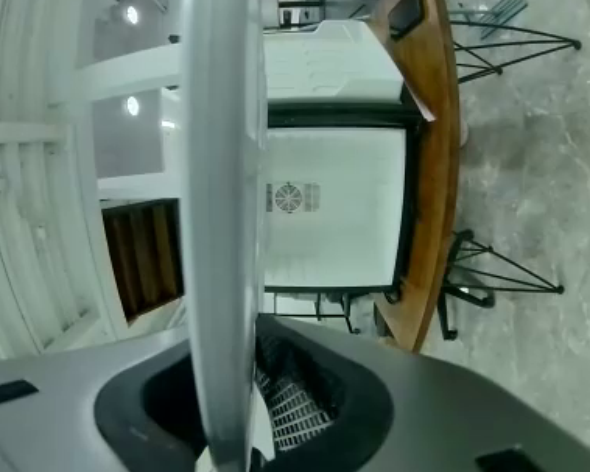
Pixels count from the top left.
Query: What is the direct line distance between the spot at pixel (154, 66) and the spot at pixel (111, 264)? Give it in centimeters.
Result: About 175.2cm.
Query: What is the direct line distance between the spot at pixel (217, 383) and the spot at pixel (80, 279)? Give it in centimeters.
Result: About 227.4cm.
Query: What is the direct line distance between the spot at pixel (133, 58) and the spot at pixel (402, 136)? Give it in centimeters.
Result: About 168.7cm.
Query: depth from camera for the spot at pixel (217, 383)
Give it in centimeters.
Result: About 6.6cm.
